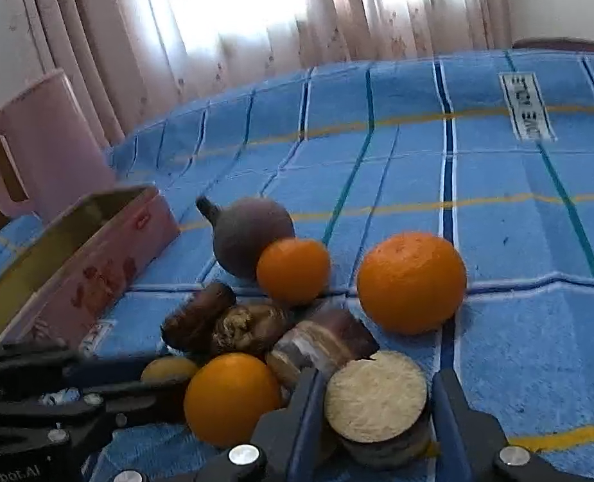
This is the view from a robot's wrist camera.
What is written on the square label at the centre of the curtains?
The label with lettering is on the tablecloth, not on the curtains.
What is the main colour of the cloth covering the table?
Mainly blue.
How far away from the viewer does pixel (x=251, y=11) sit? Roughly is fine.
Somewhere near 120 cm.
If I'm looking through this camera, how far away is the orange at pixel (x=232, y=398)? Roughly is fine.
That's 13 cm.
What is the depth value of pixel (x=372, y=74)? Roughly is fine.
I'd estimate 39 cm.
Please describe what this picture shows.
A dark robotic gripper reaches toward a group of orange fruits and other assorted items on a cloth-covered surface, with a pink box and a pink pitcher-like container to the left and curtains in the background.
